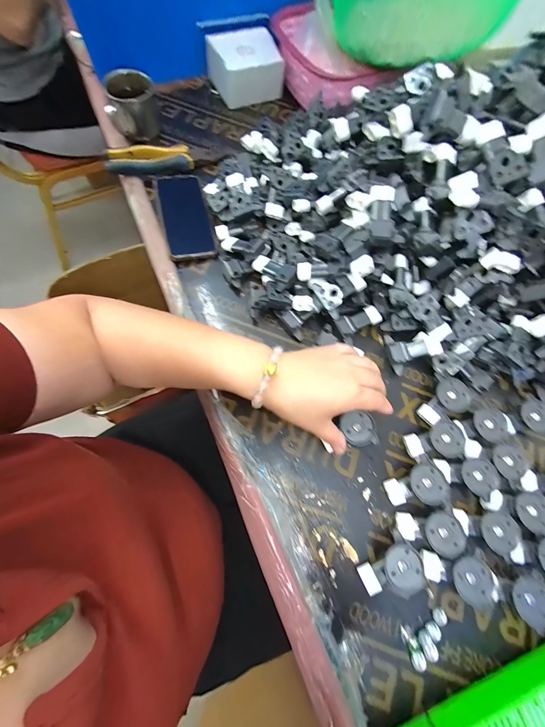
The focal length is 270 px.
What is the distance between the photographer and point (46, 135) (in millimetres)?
750

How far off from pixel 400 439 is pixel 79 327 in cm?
41.5

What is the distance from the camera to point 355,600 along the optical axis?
30.3 cm

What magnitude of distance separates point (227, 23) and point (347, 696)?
0.975 metres

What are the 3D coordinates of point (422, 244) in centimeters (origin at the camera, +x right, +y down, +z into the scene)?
(17.7, -14.0, 32.3)

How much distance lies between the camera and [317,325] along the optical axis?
415mm

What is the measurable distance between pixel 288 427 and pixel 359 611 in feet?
0.694

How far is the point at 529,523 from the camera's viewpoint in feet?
1.043

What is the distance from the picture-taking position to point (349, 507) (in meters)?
0.333

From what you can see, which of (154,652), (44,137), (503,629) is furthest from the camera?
(44,137)

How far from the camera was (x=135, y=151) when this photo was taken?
44.5 centimetres

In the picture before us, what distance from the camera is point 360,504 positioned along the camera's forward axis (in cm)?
33.5

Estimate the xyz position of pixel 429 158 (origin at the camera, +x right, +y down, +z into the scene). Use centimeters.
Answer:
(19.0, -24.8, 33.0)

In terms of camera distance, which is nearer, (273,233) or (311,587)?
(311,587)

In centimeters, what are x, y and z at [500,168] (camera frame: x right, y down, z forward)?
(24.6, -21.0, 29.3)

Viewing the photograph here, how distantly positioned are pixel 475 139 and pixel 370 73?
0.933 feet

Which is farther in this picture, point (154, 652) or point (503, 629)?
point (503, 629)

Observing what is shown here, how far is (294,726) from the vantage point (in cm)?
58.9

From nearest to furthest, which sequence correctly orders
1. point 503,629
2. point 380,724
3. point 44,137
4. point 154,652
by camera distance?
point 154,652, point 380,724, point 503,629, point 44,137

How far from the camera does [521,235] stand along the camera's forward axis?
321 mm

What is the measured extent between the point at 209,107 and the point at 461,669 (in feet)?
2.976

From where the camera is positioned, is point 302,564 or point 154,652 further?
point 302,564

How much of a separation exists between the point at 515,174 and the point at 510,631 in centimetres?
50.0
